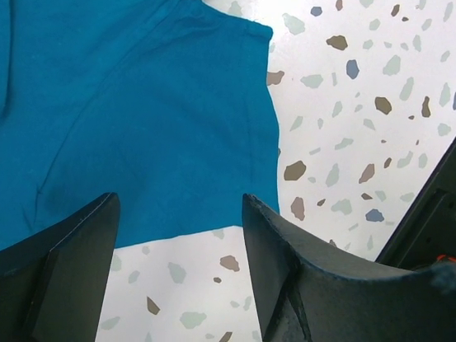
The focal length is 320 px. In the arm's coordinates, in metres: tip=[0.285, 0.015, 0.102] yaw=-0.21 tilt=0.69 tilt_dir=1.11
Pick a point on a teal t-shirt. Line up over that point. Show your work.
Teal t-shirt: at (86, 78)
Going straight down, the gripper lands at: (160, 157)
Error right in the picture ≈ -0.049 m
Error up in the picture ≈ 0.057 m
Picture right, in the arm's axes = (cos(yaw), sin(yaw)) = (cos(-0.21), sin(-0.21)) = (0.978, -0.208)
Picture up, in the arm's axes = (-sin(yaw), cos(yaw)) = (0.208, 0.978)
Move = error right * picture right + error up * picture up = -0.049 * (0.978, -0.208) + 0.057 * (0.208, 0.978) = (-0.036, 0.066) m
Target = tip + move = (0.285, 0.015) + (-0.036, 0.066) = (0.249, 0.081) m
Length of the move = sqrt((-0.036)^2 + 0.066^2) = 0.075 m
Lined up already (within 0.02 m)? 0.075 >= 0.02, so no
